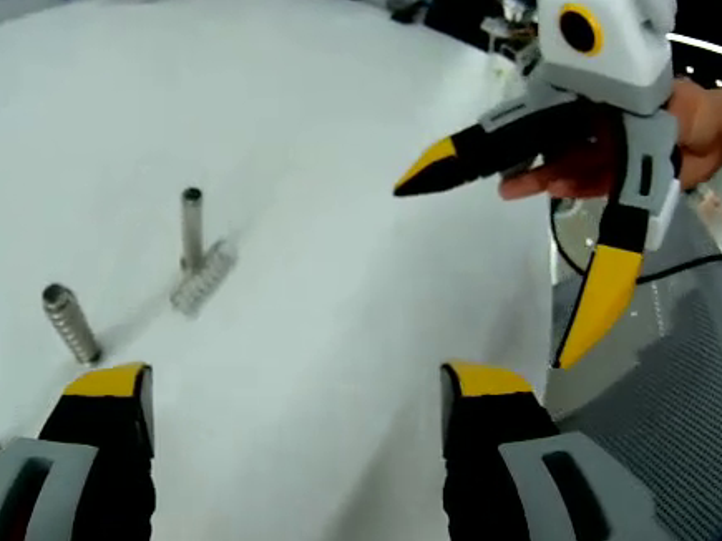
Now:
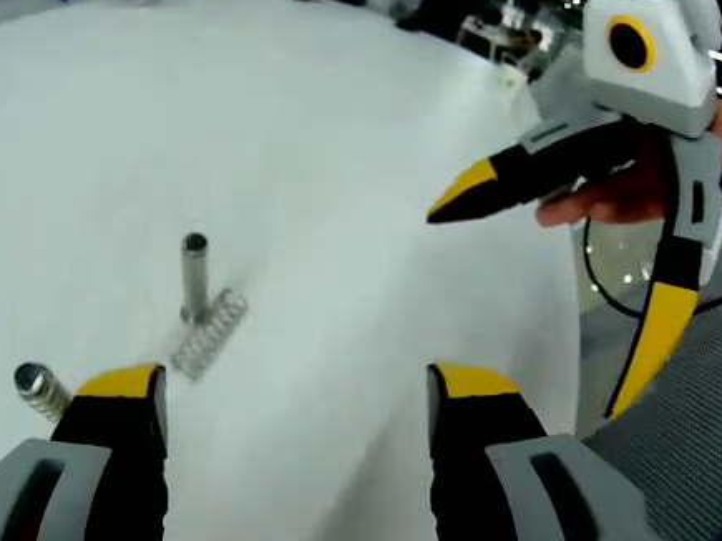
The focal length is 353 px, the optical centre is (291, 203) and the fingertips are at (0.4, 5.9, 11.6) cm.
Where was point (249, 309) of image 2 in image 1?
[241, 259]
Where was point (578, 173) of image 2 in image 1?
[536, 150]
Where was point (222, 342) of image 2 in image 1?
[216, 286]
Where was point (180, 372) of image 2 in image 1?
[178, 311]
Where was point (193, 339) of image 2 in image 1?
[190, 282]
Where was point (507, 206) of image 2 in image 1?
[468, 180]
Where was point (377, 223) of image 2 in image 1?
[363, 200]
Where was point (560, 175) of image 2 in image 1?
[518, 151]
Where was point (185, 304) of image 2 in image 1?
[183, 255]
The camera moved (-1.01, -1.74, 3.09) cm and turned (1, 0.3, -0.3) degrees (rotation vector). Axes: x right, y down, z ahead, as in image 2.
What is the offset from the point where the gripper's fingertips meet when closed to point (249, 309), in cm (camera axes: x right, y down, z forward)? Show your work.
Same point in image 1: (241, 259)
Lens distortion: small
Without the rotation = (241, 259) rotated by (-1, -0.3, 0.3) degrees = (239, 265)
Disparity in y = 265 − 309 = -44 px
Pixels from centre = 265 − 203 = 62 px
Depth = (focal length × move down − pixels from centre × move ahead) ÷ disparity = (353 × (-1.74) − 62 × 3.09) ÷ (-44) = (-614.22 − 191.58) ÷ (-44) = -805.8 ÷ (-44) = 18.3 cm
Right of the camera ≈ -2.2 cm
Down from the camera ≈ 5.7 cm
Offset = (right, down, depth) − fingertips = (-2.2, 5.7, 18.3) − (0.4, 5.9, 11.6) = (-2.6, -0.2, 6.7) cm
Between the fingers? no
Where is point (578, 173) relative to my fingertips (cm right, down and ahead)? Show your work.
Same point in image 1: (536, 150)
Lens distortion: too large to triangulate
Depth by eye ≈ 14.5 cm
Right of the camera ≈ 15.7 cm
Down from the camera ≈ -1.6 cm
Offset = (right, down, depth) − fingertips = (15.7, -1.6, 14.5) − (0.4, 5.9, 11.6) = (15.3, -7.5, 2.9) cm
Between the fingers? no
